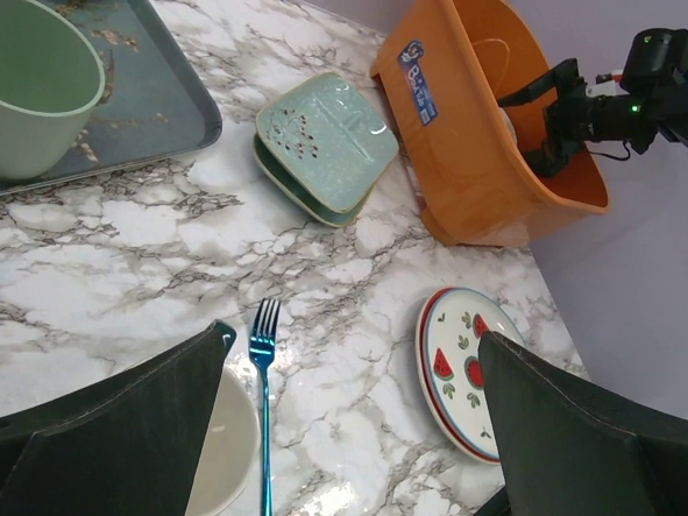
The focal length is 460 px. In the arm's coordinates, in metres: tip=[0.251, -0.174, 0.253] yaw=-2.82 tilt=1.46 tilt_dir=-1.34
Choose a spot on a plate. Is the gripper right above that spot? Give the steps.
Plate: at (324, 131)
Where the gripper would land: (141, 458)
Gap right in the image: about 0.101 m
Gap up in the image: about 0.371 m
Image right, in the arm's axes = (cos(yaw), sin(yaw)) = (cos(-2.82), sin(-2.82)) = (-0.949, -0.316)
Image up, in the arm's axes = (-sin(yaw), cos(yaw)) = (0.316, -0.949)
Move = gap right * image right + gap up * image up = 0.101 * (-0.949, -0.316) + 0.371 * (0.316, -0.949) = (0.021, -0.384) m
New position = tip + move = (0.251, -0.174) + (0.021, -0.384) = (0.272, -0.558) m
Length of the move = sqrt(0.021^2 + (-0.384)^2) = 0.385 m
Lined up (within 0.02 m)? 0.385 >= 0.02, so no
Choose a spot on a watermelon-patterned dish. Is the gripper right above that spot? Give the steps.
Watermelon-patterned dish: at (455, 315)
Where the gripper would land: (141, 458)
Gap right in the image: about 0.314 m
Gap up in the image: about 0.203 m
Image right, in the arm's axes = (cos(yaw), sin(yaw)) = (cos(-2.82), sin(-2.82)) = (-0.949, -0.316)
Image up, in the arm's axes = (-sin(yaw), cos(yaw)) = (0.316, -0.949)
Move = gap right * image right + gap up * image up = 0.314 * (-0.949, -0.316) + 0.203 * (0.316, -0.949) = (-0.234, -0.292) m
New position = tip + move = (0.251, -0.174) + (-0.234, -0.292) = (0.017, -0.466) m
Length of the move = sqrt((-0.234)^2 + (-0.292)^2) = 0.374 m
Lined up (within 0.02 m)? 0.374 >= 0.02, so no
